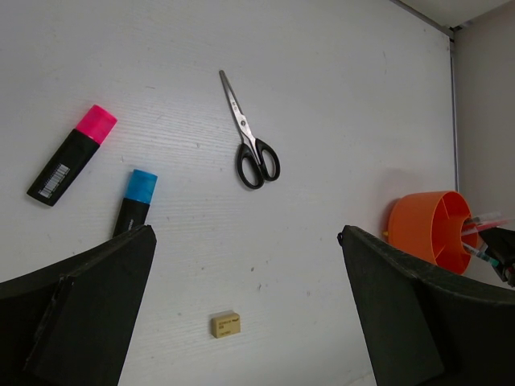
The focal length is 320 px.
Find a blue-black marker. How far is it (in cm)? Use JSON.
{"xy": [134, 208], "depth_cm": 32.0}
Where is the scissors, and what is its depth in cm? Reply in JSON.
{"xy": [253, 148], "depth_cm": 41.4}
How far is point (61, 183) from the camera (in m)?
0.29
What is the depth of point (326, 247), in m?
0.49
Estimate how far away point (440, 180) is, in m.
0.70
